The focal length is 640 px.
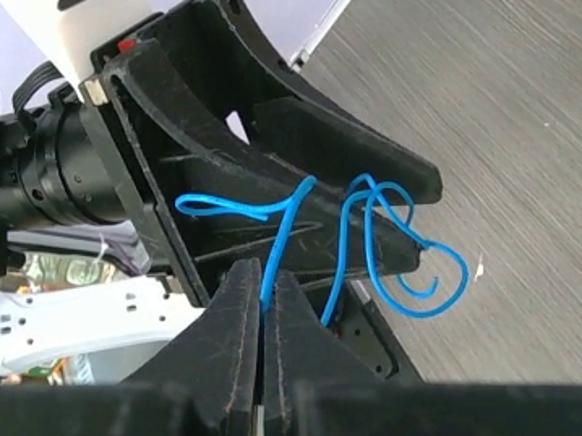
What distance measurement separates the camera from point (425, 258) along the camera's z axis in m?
0.560

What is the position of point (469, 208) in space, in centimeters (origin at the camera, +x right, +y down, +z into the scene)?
(14.9, -0.8, 53.7)

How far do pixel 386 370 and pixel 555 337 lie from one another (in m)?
0.148

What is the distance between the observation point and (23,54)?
2.114 feet

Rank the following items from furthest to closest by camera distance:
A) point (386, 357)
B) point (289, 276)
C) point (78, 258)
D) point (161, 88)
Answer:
point (78, 258) → point (386, 357) → point (161, 88) → point (289, 276)

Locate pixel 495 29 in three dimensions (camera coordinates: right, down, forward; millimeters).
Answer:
(175, -162, 544)

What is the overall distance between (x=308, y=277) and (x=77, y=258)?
671 millimetres

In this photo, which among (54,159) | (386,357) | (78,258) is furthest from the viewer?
(78,258)

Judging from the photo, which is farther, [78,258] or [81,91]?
[78,258]

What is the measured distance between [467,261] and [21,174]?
0.378 m

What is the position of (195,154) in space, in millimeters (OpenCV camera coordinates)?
(-32, -21, 213)

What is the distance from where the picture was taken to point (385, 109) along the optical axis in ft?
2.027

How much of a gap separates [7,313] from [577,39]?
0.499m

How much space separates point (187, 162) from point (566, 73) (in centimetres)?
38.4

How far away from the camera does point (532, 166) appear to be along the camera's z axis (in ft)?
1.650

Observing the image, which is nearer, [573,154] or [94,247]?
[573,154]

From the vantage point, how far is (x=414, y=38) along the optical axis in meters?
0.605

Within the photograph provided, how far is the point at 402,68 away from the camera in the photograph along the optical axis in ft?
1.996

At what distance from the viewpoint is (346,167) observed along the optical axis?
261mm

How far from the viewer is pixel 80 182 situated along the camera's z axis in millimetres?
250

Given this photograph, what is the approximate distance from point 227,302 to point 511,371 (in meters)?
0.427

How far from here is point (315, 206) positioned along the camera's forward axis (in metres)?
0.218

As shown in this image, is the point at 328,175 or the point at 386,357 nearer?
the point at 328,175
